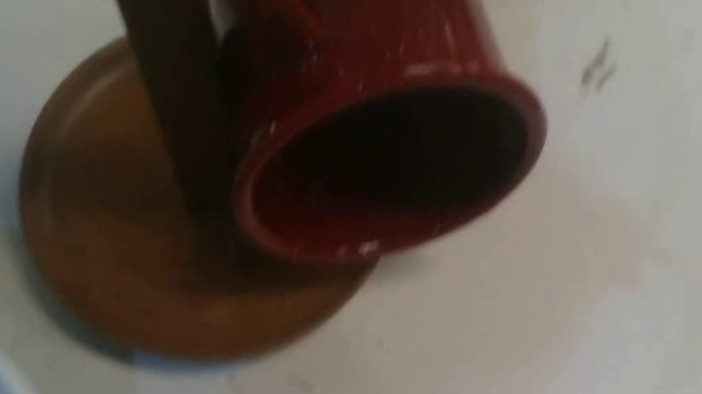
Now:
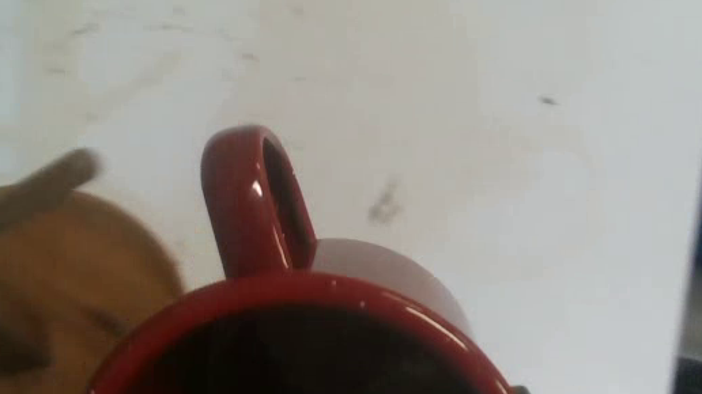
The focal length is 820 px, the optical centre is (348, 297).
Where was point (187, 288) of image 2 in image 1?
hidden
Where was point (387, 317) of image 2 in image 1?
moved
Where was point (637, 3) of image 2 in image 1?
out of view
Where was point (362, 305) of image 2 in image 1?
moved
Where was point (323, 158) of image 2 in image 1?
[532, 20]
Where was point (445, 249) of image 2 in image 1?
[670, 122]
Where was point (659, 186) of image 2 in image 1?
out of view
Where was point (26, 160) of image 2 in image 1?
hidden
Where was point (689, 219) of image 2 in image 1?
out of view
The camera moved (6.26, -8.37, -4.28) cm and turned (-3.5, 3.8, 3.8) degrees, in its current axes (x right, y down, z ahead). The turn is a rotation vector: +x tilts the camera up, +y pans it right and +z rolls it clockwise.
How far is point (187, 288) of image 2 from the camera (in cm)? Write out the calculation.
Match in image 1: hidden, so can't triangulate
Depth ≈ 39.7 cm
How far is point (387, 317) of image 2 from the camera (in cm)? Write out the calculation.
Match in image 1: it moved, so can't triangulate
Depth ≈ 14.7 cm
